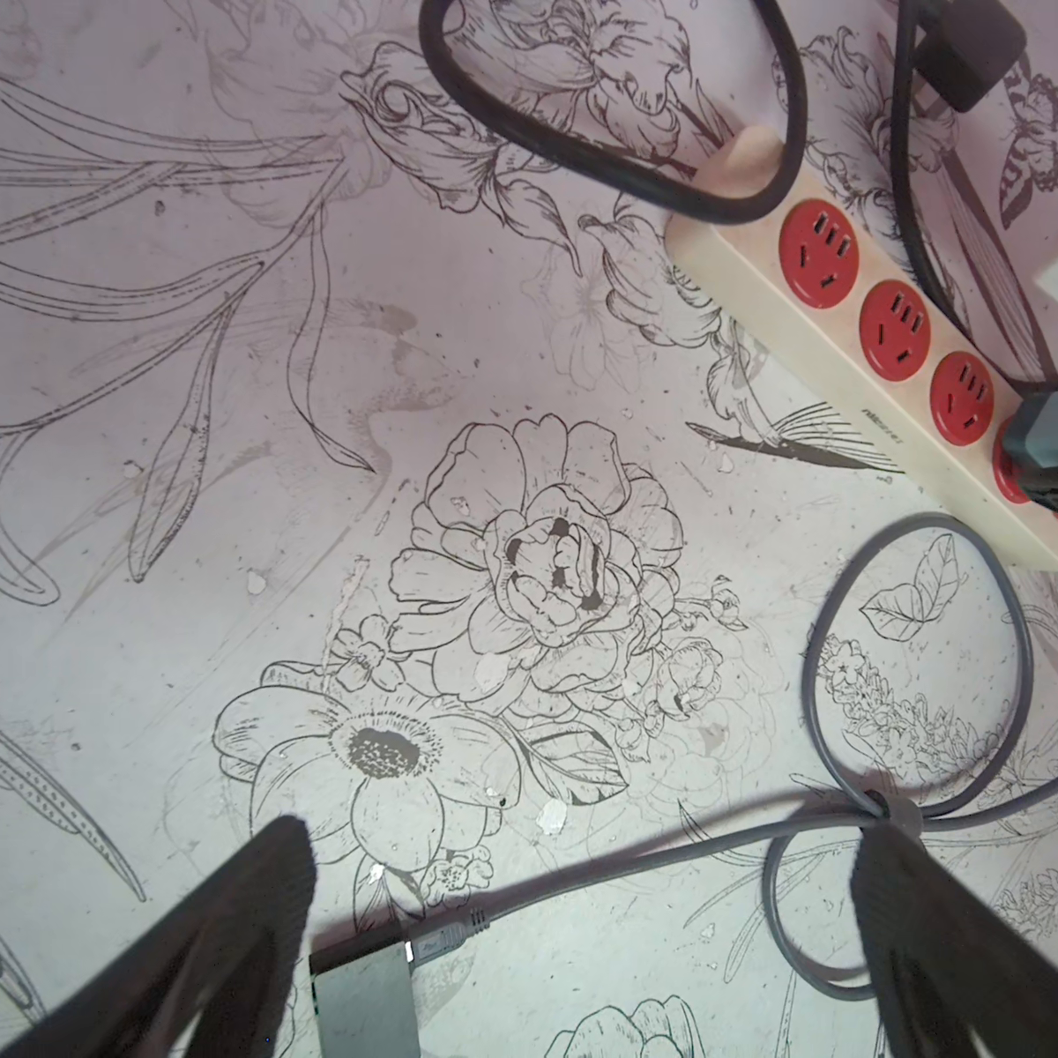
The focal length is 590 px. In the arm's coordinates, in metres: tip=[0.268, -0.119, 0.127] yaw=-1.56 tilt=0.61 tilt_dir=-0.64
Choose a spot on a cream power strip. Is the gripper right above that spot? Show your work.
Cream power strip: at (795, 270)
Spot straight below the gripper: (454, 676)
Error right in the picture ≈ 0.117 m
Error up in the picture ≈ 0.137 m
Picture right, in the arm's axes = (cos(yaw), sin(yaw)) = (cos(-1.56), sin(-1.56)) = (0.011, -1.000)
Picture up, in the arm's axes = (-sin(yaw), cos(yaw)) = (1.000, 0.011)
Move = error right · picture right + error up · picture up = 0.117 · (0.011, -1.000) + 0.137 · (1.000, 0.011) = (0.138, -0.115) m
New position = tip + move = (0.268, -0.119) + (0.138, -0.115) = (0.406, -0.234) m
Distance to move = √(0.138² + (-0.115)²) = 0.180 m
Lined up (within 0.02 m)? 0.180 ≥ 0.02, so no
